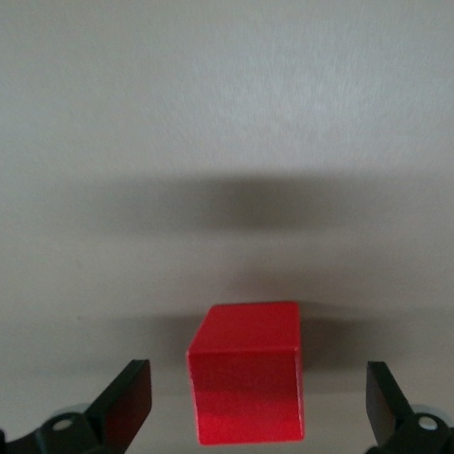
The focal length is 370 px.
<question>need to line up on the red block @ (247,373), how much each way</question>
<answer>Approximately 0.6 cm left and 0.2 cm down.</answer>
